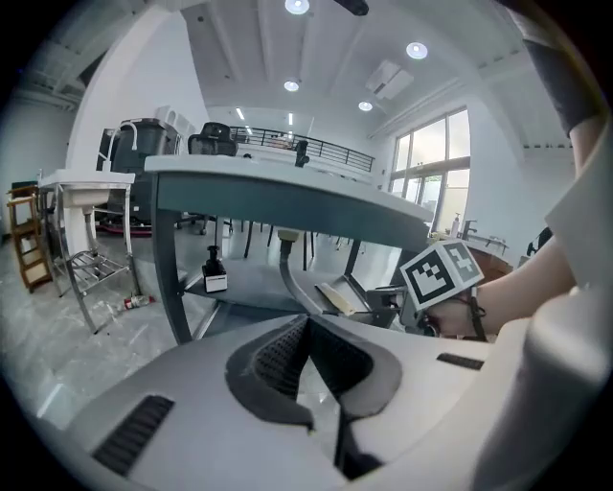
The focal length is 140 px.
<question>Could you work out the distance between the point at [334, 115] and the point at [271, 214]? Give it in centimeters. Roughly is fine. Say it as you would aloud.</question>
<answer>seven hundred fifty centimetres</answer>
<question>Which of these is closer to the viewer: the point at [333, 207] or the black pump bottle?</question>
<answer>the point at [333, 207]</answer>
